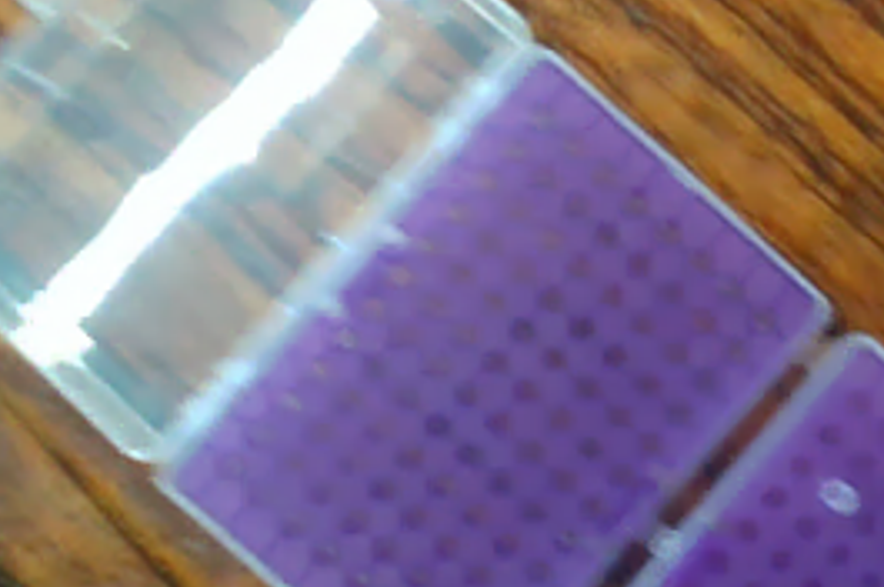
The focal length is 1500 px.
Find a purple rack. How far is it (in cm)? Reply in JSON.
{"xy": [468, 428], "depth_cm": 34.3}
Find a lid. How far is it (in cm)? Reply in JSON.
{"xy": [261, 45], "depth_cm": 35.5}
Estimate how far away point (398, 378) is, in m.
0.344
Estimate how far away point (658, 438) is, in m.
0.341
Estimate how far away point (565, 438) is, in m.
0.342
